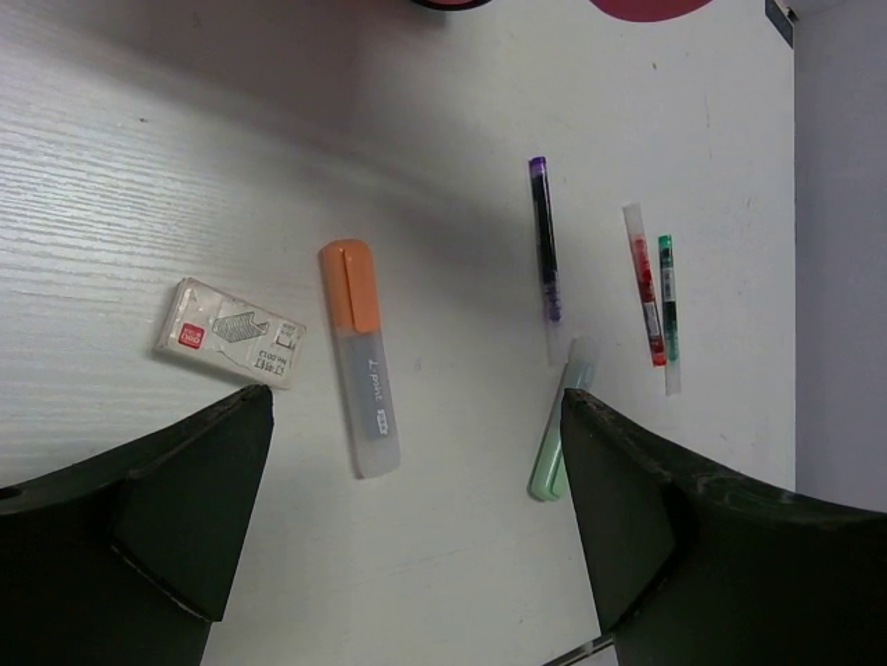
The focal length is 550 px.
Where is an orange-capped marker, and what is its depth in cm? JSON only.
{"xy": [349, 276], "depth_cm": 26.0}
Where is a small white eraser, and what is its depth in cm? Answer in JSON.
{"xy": [214, 329], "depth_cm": 21.7}
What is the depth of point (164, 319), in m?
0.22
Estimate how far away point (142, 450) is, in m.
0.10
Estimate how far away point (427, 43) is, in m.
0.31
